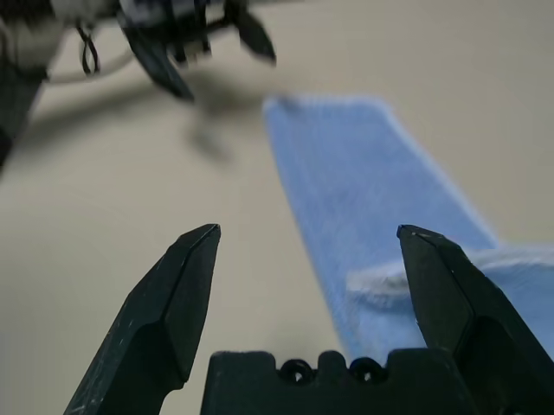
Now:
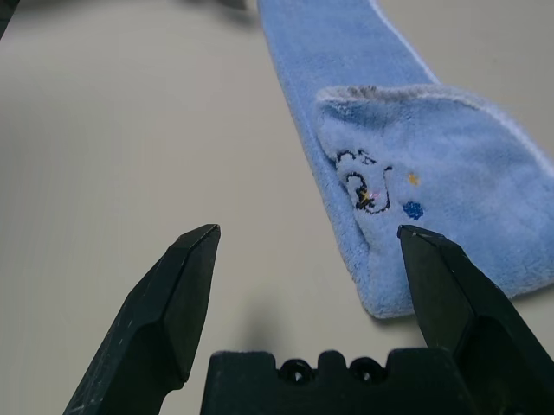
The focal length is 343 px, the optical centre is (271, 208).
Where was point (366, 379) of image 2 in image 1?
on the gripper
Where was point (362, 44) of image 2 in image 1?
[384, 175]
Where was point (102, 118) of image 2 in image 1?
[100, 302]
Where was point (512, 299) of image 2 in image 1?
out of view
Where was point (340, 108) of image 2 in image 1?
[378, 301]
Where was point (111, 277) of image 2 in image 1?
out of view
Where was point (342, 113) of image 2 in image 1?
[380, 307]
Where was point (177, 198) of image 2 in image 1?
out of view
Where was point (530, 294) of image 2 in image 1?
out of view
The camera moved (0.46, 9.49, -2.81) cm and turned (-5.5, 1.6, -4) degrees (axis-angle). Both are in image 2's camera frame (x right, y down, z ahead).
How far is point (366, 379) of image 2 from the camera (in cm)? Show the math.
Same point in image 1: it moves with the camera, so can't triangulate
Depth: about 6.3 cm
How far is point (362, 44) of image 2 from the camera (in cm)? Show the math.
Same point in image 1: (384, 175)
Lens distortion: small
With the camera's turn undone = (384, 175) rotated by (5.5, -1.6, 4) degrees = (378, 150)
Shift in y = 150 - 44 = 106 px
Pixels from centre = 150 - 208 = -58 px
Depth = (focal length * move down - pixels from centre * move ahead) / shift = (343 * 9.49 - (-58) * (-2.81)) / 106 = (3255.07 - 162.98) / 106 = 3092.09 / 106 = 29.2 cm
